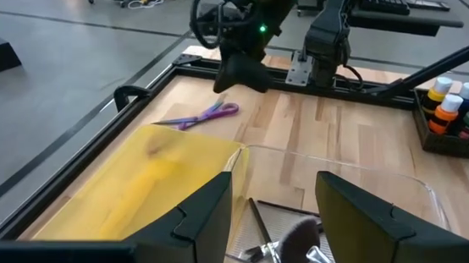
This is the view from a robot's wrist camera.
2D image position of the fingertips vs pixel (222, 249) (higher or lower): higher
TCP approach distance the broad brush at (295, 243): 8 in
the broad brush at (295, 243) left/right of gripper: right
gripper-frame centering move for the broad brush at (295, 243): 2 in right, then 8 in down
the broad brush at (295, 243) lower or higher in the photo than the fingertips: lower
